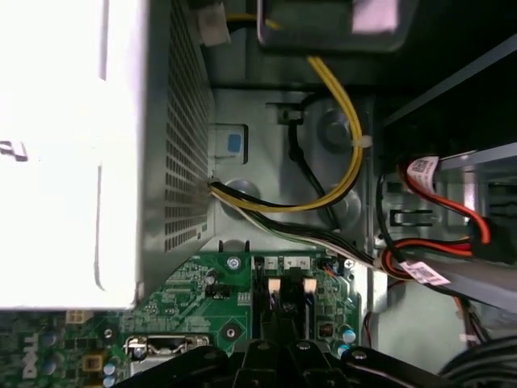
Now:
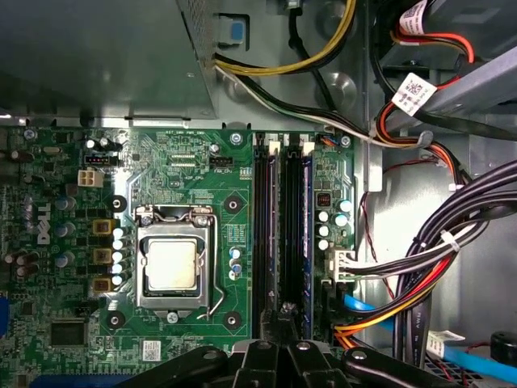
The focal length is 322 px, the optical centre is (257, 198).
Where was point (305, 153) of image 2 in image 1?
[307, 289]
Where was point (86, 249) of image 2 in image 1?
[75, 381]
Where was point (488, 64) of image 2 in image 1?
[508, 293]
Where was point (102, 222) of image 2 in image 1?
[92, 358]
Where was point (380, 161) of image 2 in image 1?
[385, 280]
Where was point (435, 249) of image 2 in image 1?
out of view
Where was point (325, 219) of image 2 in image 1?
hidden
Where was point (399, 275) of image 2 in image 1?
out of view
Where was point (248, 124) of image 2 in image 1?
[246, 243]
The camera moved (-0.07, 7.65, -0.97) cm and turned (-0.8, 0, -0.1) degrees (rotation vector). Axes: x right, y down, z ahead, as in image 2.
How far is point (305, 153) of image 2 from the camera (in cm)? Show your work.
In image 1: (307, 289)
Lens distortion: small
Corrected for the turn = (307, 289) rotated by (0.8, 0, 0.1) degrees = (307, 284)
Shift in y = 284 − 153 = 131 px
Pixels from centre = 284 − 198 = 86 px
Depth = (focal length × move down − pixels from centre × move ahead) / shift = (322 × 7.65 − 86 × (-0.97)) / 131 = (2463.3 − (-83.42)) / 131 = 2546.72 / 131 = 19.4 cm
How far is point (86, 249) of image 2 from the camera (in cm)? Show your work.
In image 1: (75, 381)
Lens distortion: small
Corrected for the turn = (75, 381) rotated by (0.8, 0, 0.1) degrees = (76, 375)
Shift in y = 375 − 249 = 126 px
Pixels from centre = 375 − 198 = 177 px
Depth = (focal length × move down − pixels from centre × move ahead) / shift = (322 × 7.65 − 177 × (-0.97)) / 126 = (2463.3 − (-171.69)) / 126 = 2634.99 / 126 = 20.9 cm
